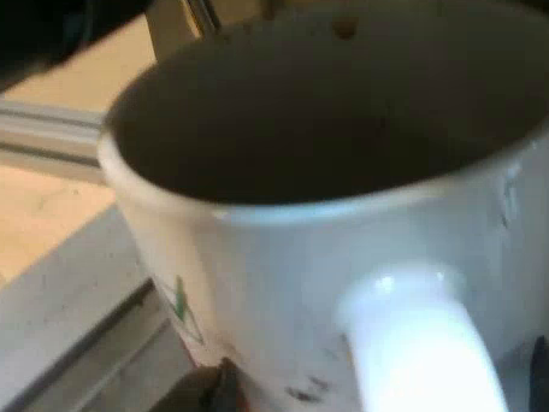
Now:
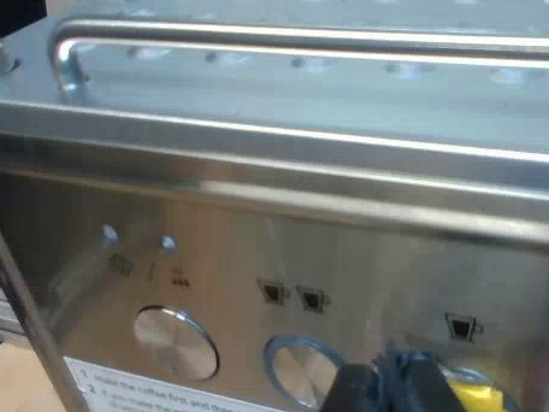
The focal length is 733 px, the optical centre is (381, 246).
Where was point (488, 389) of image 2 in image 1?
out of view
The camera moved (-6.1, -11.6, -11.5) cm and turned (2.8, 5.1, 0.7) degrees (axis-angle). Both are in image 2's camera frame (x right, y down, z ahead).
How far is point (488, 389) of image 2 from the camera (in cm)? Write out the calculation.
Match in image 1: out of view, so can't triangulate
Estimated depth: about 12.2 cm
